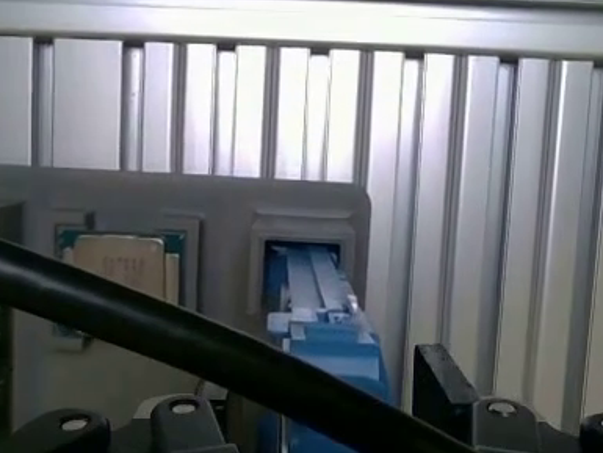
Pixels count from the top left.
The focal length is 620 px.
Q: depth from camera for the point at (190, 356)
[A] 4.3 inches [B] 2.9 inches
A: [B]
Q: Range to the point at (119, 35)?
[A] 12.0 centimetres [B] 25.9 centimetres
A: [B]
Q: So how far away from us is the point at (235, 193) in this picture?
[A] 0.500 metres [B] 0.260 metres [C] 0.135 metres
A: [B]
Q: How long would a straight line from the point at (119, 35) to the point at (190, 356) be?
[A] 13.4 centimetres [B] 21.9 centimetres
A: [B]
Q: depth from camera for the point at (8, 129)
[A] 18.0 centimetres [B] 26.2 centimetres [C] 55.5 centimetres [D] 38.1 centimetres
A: [B]
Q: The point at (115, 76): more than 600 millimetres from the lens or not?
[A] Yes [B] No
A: [B]
